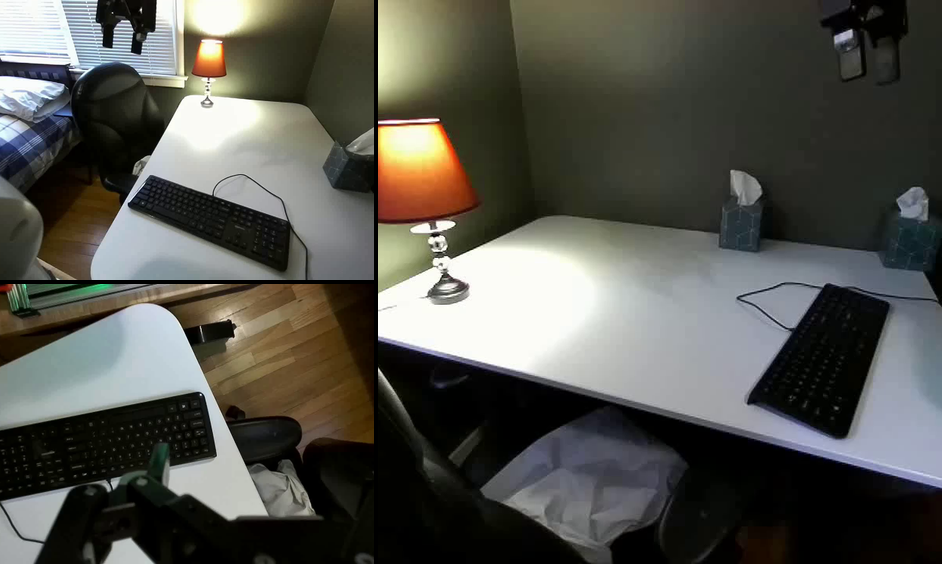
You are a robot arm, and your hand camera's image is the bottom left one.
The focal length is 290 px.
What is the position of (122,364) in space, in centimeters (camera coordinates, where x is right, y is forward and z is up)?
(-12.9, 58.4, 12.2)

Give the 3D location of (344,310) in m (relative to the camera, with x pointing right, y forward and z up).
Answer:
(0.760, 1.378, 0.549)

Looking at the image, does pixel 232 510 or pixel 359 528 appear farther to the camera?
pixel 232 510

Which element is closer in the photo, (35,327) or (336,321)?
(35,327)

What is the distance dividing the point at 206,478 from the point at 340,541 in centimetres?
52.3

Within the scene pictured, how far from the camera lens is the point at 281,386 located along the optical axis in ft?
4.573

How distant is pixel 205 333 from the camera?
1.265 m

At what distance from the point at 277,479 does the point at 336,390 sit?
844 mm

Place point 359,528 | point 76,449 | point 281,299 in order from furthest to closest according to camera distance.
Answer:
1. point 281,299
2. point 76,449
3. point 359,528

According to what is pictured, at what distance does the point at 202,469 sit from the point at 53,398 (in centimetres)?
33.7

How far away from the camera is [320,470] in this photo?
762mm

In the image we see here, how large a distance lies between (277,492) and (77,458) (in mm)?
527

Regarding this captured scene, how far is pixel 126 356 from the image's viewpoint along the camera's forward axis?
583 millimetres

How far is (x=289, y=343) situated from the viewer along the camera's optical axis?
138.4 centimetres

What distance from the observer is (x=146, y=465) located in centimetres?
57.7

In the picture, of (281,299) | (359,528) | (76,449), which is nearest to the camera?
(359,528)

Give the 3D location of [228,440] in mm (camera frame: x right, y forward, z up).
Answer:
(87, 598, -34)

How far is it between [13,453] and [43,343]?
945mm

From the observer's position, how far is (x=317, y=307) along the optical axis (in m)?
1.376

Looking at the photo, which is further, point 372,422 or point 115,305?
point 372,422

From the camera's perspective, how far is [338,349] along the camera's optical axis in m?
1.389

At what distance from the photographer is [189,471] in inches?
23.59

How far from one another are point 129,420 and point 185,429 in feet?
0.377
